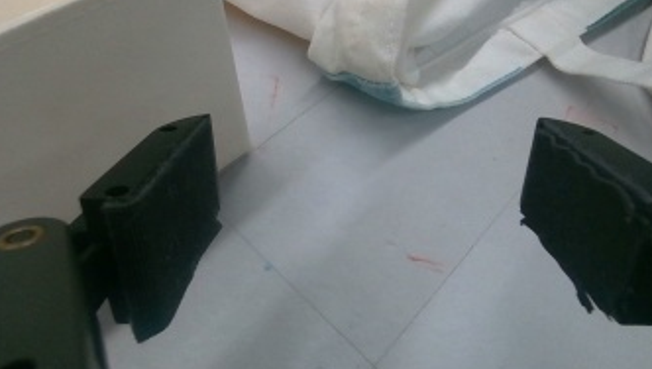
Input: How far away from the viewer does the spot at pixel <517, 348> sit? Measure in centimeters. Number only.
Output: 14.2
Input: The spot at pixel <236, 271> — depth? Measure in centimeters. Number only.
Output: 15.5
Input: Quick one: the spot at pixel <228, 161> or the spot at pixel <171, 185>, which is farther out from the camera?
Output: spot at pixel <228, 161>
